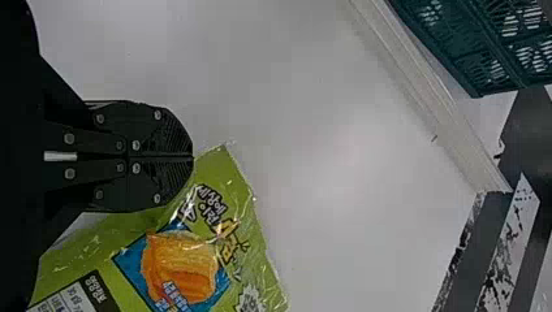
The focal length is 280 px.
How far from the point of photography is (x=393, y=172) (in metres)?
0.356

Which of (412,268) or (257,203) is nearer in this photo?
(257,203)

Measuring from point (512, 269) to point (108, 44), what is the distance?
275.1 centimetres

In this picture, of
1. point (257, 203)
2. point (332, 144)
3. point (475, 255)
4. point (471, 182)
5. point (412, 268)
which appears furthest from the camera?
point (475, 255)

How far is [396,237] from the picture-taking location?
1.167ft

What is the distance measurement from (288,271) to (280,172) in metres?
0.098

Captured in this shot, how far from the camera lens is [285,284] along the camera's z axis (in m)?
0.277

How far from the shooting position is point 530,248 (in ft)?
7.213

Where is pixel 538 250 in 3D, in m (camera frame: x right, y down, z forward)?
(2.080, 0.772, 2.266)

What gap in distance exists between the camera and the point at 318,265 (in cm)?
29.6

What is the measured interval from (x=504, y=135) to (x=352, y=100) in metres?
2.293

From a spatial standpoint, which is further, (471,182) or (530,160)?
(530,160)

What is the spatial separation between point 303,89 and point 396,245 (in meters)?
0.228

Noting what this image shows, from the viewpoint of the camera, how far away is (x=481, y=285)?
1844 millimetres

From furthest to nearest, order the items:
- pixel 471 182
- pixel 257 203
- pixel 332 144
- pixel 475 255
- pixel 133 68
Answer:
pixel 475 255
pixel 471 182
pixel 332 144
pixel 257 203
pixel 133 68

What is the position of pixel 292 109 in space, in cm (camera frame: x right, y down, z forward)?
(1.2, -4.5, 28.6)

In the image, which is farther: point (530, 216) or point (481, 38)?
point (530, 216)

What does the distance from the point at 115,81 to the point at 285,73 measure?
5.93 inches

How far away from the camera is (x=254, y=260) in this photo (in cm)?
24.7

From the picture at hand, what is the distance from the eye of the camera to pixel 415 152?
379mm

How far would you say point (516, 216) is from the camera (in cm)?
209.3

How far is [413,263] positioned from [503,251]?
2.214m

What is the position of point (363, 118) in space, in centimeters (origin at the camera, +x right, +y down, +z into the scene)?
(9.8, -4.2, 33.4)
